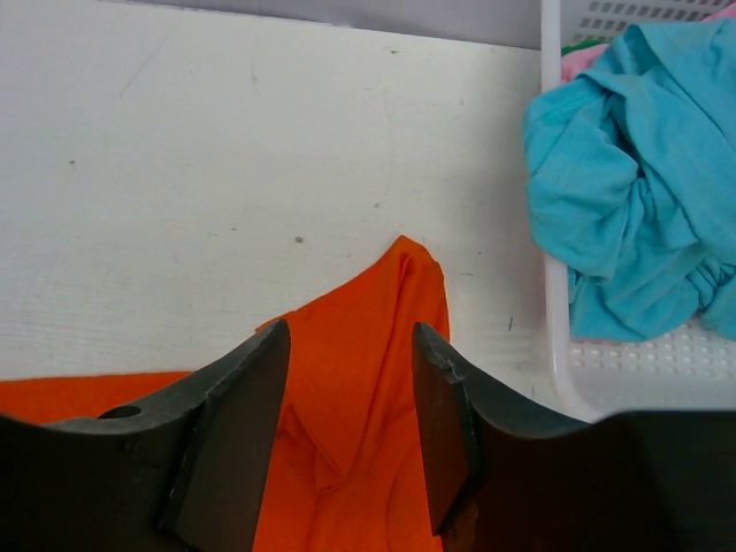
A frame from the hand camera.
1. Moving the orange cloth near x=346, y=477 toward the basket near x=681, y=370: is that a move to the left or to the right in this view?
Right.
2. quick one: in the image, would the orange cloth near x=346, y=477 go down or up to get to the basket near x=681, y=370?
Up.
